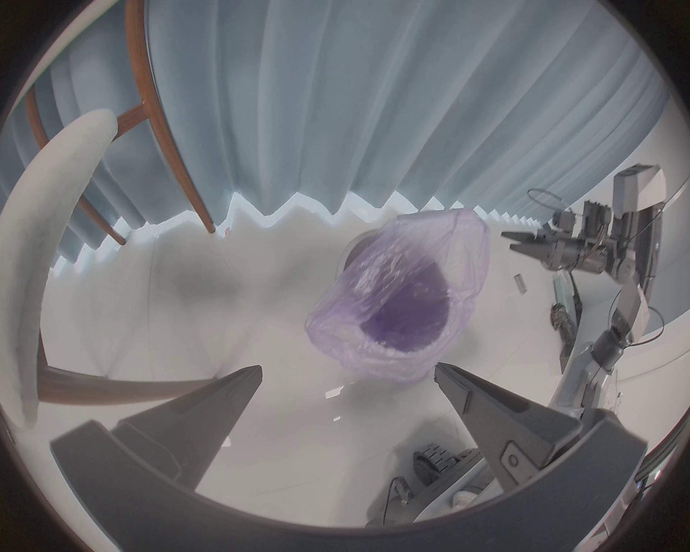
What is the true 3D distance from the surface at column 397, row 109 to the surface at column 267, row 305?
About 588 mm
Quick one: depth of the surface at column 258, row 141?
About 287 mm
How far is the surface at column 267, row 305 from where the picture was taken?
About 453 mm
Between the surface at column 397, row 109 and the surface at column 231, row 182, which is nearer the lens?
The surface at column 397, row 109
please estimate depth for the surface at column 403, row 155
About 433 mm
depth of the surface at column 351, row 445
About 371 mm
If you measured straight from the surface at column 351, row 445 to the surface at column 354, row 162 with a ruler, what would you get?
About 698 mm
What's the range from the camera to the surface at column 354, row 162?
About 395 mm
